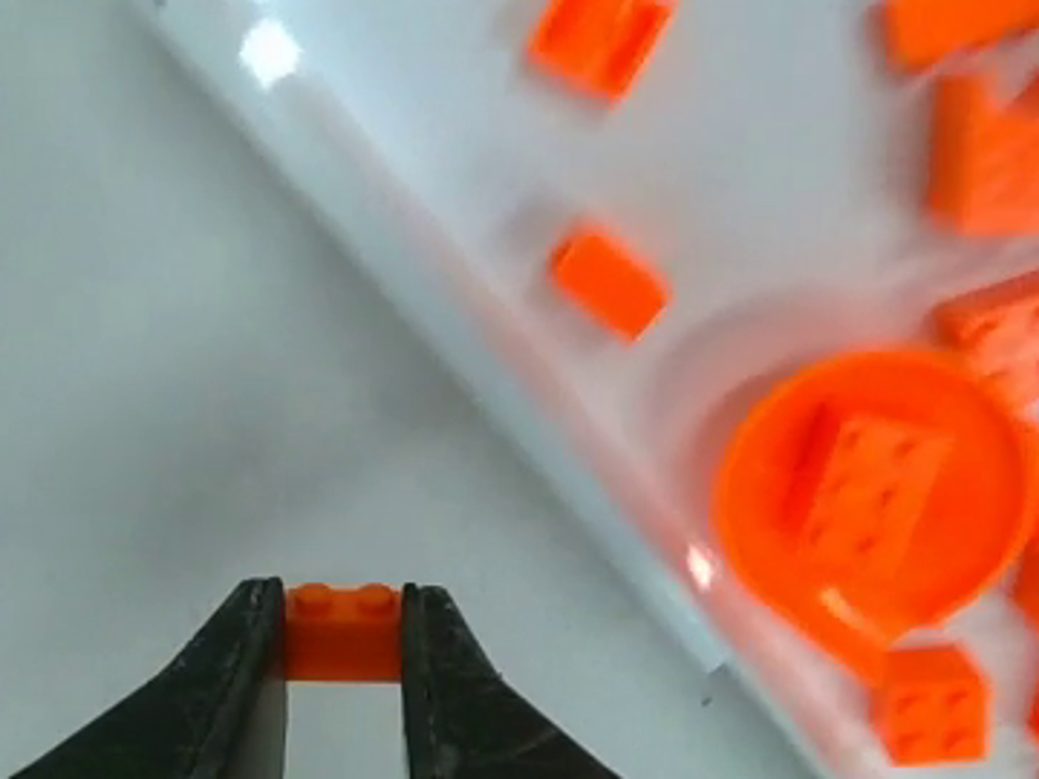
What's the round orange disc's width?

The width across the round orange disc works out to 1.8 inches.

